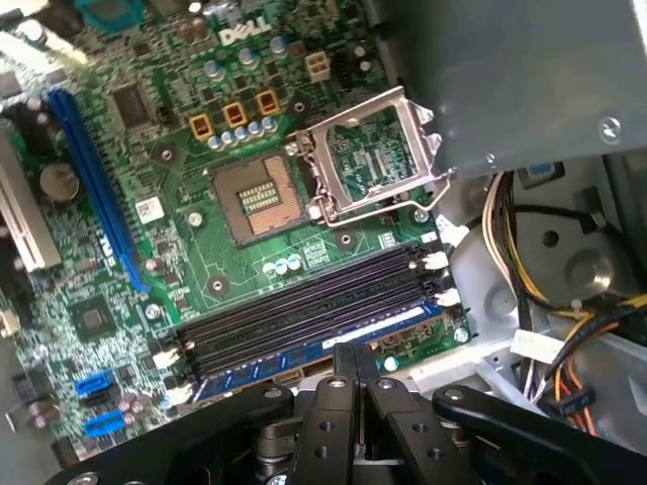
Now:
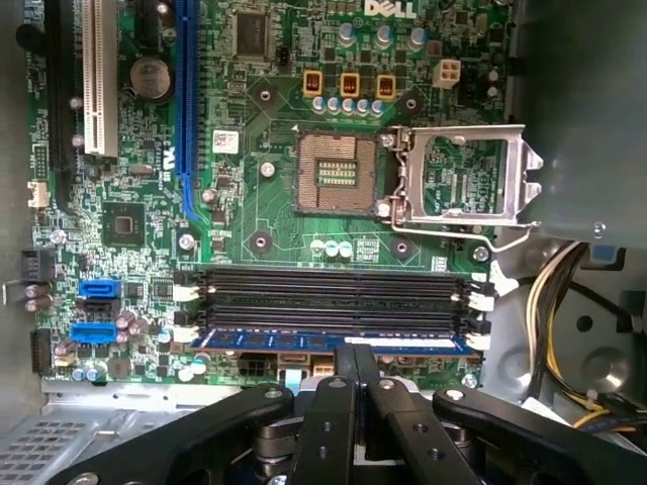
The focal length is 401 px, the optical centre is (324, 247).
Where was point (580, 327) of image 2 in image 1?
[548, 243]
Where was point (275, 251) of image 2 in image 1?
[234, 288]
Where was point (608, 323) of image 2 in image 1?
[572, 229]
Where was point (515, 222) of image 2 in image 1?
[432, 177]
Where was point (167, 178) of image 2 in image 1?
[112, 262]
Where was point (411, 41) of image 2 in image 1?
[274, 52]
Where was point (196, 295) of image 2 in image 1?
[176, 356]
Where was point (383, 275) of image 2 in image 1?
[338, 271]
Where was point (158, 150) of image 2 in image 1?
[94, 241]
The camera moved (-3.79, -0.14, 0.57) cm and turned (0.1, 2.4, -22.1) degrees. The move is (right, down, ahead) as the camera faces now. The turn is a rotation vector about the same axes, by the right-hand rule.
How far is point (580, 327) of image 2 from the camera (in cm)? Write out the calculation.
In image 1: (548, 243)
Lens distortion: small
Without the rotation = (548, 243) rotated by (-0.1, -2.4, 22.1) degrees = (512, 323)
Shift in x = 512 - 580 = -68 px
Pixels from centre = 512 - 324 = 188 px
Depth = (focal length * move right - pixels from centre * move ahead) / shift = (401 * (-3.79) - 188 * 0.57) / (-68) = (-1519.79 - 107.16) / (-68) = -1626.95 / (-68) = 23.9 cm
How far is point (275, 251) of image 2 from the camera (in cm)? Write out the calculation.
In image 1: (234, 288)
Lens distortion: small
Without the rotation = (234, 288) rotated by (-0.1, -2.4, 22.1) degrees = (207, 249)
Shift in x = 207 - 275 = -68 px
Pixels from centre = 207 - 324 = -117 px
Depth = (focal length * move right - pixels from centre * move ahead) / shift = (401 * (-3.79) - (-117) * 0.57) / (-68) = (-1519.79 - (-66.69)) / (-68) = -1453.1 / (-68) = 21.4 cm
